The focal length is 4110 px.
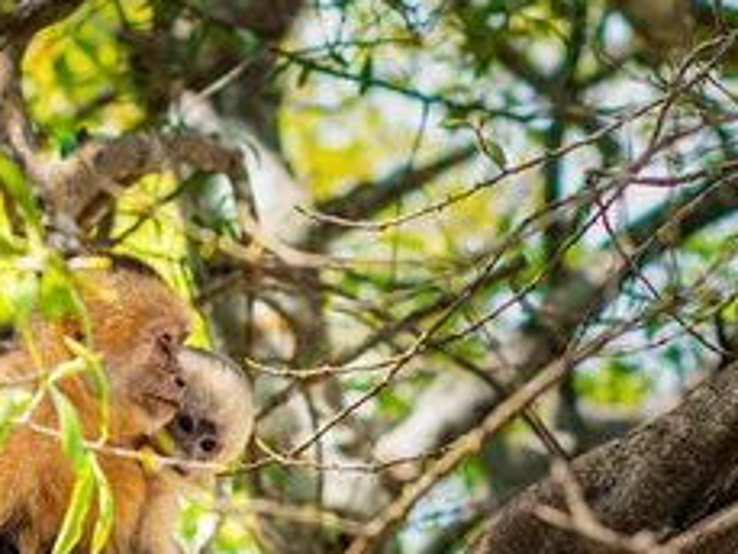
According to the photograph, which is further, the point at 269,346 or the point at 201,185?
the point at 269,346

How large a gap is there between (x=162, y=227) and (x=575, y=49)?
125 cm

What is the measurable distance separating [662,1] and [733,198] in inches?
72.4

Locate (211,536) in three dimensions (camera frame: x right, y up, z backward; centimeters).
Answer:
(-39, -64, -1010)

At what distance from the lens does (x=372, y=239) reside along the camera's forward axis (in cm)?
1215

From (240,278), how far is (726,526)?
366cm

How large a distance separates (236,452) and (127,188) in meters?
0.70

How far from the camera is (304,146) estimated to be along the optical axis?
17643 mm

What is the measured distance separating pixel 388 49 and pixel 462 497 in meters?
1.80

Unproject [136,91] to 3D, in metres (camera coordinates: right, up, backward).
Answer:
(-0.69, 0.55, -12.19)

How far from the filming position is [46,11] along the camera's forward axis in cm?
836

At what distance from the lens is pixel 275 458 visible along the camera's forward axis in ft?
21.8

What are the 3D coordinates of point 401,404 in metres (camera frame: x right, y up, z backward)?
(0.10, -0.41, -13.17)

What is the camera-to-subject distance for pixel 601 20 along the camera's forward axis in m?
13.5

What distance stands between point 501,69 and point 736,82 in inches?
37.7

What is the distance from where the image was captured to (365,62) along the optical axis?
10623 millimetres

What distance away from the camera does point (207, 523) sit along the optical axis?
10.6 meters

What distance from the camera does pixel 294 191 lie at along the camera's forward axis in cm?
1262

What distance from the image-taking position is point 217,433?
32.1ft
